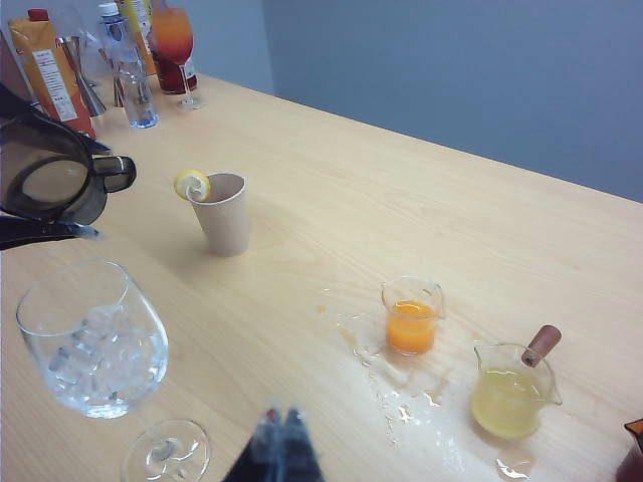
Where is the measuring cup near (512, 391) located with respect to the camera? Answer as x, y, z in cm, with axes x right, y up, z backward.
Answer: (16.5, -13.5, -40.9)
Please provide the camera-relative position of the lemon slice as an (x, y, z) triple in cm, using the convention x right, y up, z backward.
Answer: (-17.0, 7.4, -58.1)
